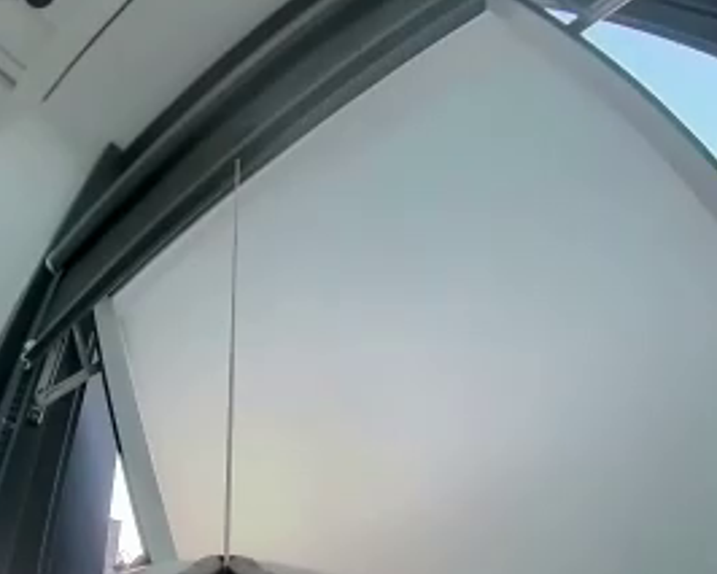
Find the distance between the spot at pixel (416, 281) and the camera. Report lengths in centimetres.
48.5cm

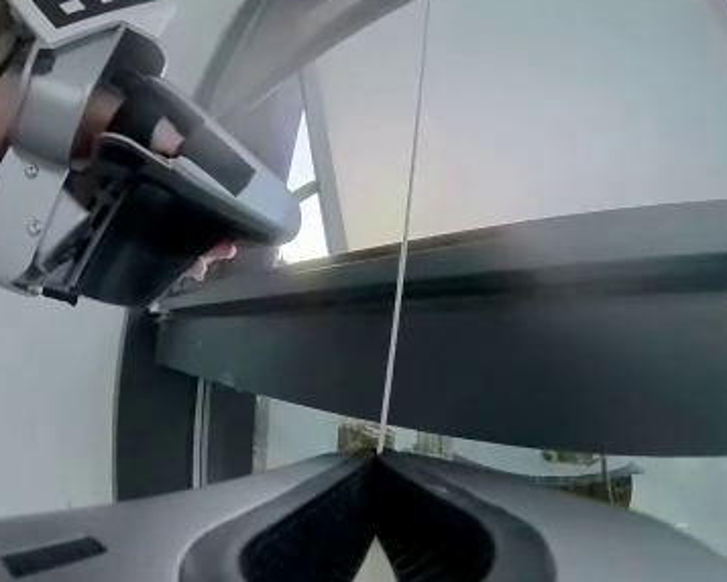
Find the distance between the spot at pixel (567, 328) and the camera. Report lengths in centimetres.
11.3cm

